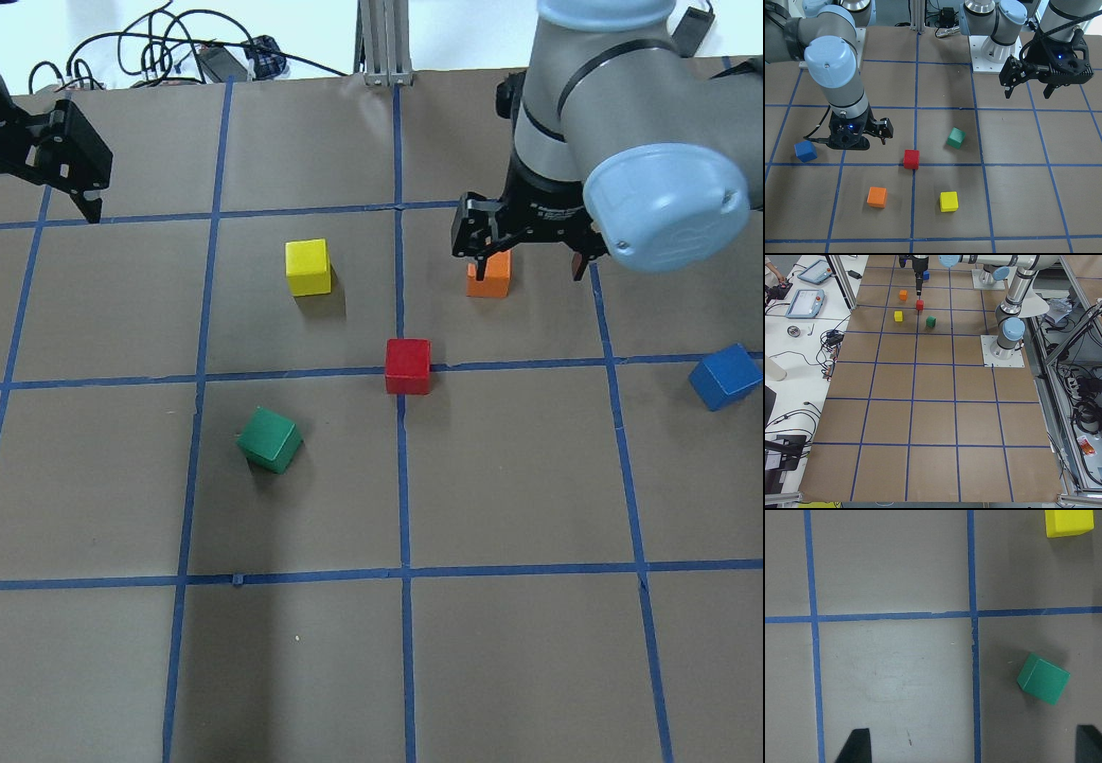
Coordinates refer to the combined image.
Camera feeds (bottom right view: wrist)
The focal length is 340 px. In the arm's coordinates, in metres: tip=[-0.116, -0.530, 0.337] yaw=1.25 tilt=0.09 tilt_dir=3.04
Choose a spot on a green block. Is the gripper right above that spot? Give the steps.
Green block: at (1042, 678)
Spot straight below the gripper: (959, 646)
Gap right in the image ≈ 0.110 m
Gap up in the image ≈ -0.038 m
Image right, in the arm's axes = (cos(yaw), sin(yaw)) = (cos(1.25), sin(1.25)) = (0.315, 0.949)
Image up, in the arm's axes = (-sin(yaw), cos(yaw)) = (-0.949, 0.315)
Move = gap right × image right + gap up × image up = 0.110 × (0.315, 0.949) + (-0.038) × (-0.949, 0.315) = (0.071, 0.092) m
Goal = tip + move = (-0.116, -0.530) + (0.071, 0.092) = (-0.045, -0.438) m
Distance to move = √(0.071² + 0.092²) = 0.116 m
Lined up (within 0.02 m)? 0.116 ≥ 0.02, so no
